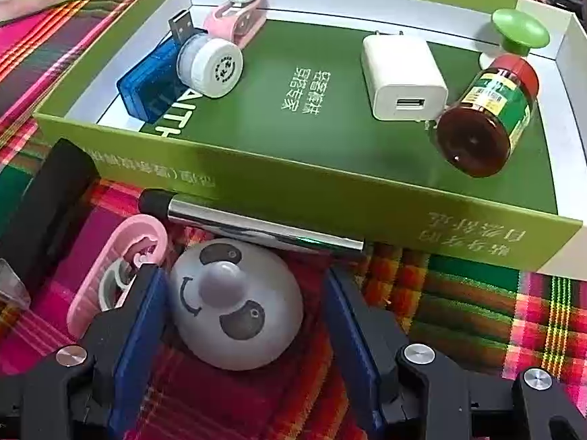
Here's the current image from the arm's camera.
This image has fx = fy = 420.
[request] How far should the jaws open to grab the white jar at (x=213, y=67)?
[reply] 3.1cm
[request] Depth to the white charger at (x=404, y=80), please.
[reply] Looks like 15.7cm.
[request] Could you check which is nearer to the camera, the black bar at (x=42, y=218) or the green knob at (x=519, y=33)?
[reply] The black bar is closer to the camera.
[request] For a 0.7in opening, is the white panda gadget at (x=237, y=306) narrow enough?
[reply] No.
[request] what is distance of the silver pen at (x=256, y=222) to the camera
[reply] I'd say 13.2cm.
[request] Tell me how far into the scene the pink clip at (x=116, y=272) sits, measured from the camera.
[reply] I'd say 12.8cm.
